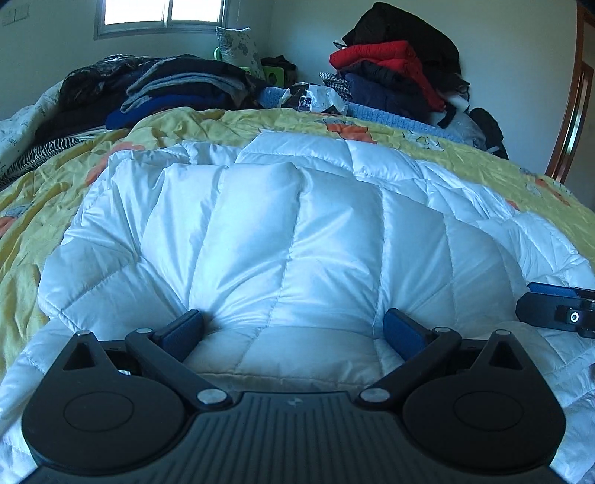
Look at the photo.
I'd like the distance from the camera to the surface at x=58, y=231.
170 millimeters
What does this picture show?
It shows a gripper's view of a white quilted puffer item on a yellow patterned bed, with piles of clothes behind it.
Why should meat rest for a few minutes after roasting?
Resting helps the meat keep its juices when it is cut.
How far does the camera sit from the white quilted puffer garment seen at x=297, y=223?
151 millimeters
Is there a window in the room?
Yes, part of a window can be seen at the top left.
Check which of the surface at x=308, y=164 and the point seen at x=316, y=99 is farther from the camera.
The point seen at x=316, y=99
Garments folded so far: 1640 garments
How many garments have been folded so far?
1640 garments have been folded so far.
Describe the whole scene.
A white quilted puffer item lies on a bed with a yellow patterned cover, with black gripper fingers in front of it. Behind it are piles of dark clothes, with something red in the pile on the right. The room has plain pale walls and a window at the top left.
